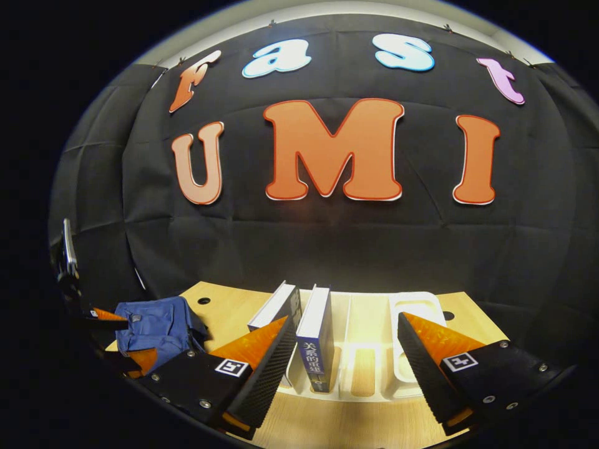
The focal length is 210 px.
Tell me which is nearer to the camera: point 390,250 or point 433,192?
point 433,192

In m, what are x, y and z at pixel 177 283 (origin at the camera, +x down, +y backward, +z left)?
(0.288, -0.760, 0.575)

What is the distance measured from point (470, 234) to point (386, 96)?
0.51 metres

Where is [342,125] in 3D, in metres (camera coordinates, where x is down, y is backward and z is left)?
(-0.274, -0.423, -0.091)

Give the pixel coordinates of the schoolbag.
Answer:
[155,330]

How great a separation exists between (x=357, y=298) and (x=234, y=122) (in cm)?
62.0

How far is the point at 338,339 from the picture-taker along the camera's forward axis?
0.41 metres

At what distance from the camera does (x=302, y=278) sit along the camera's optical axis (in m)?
0.64

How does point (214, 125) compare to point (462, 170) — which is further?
point (214, 125)

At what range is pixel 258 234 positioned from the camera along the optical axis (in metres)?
0.61

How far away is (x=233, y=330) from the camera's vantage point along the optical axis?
0.49 m

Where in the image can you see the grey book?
(276, 305)

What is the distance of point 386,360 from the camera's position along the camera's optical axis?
0.32 m

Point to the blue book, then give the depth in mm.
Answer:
[317,346], 208 mm

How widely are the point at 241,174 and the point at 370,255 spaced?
458mm

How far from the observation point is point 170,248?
743mm

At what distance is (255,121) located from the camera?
19.11 inches

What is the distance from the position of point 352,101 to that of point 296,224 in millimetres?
404

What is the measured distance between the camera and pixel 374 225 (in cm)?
50.4
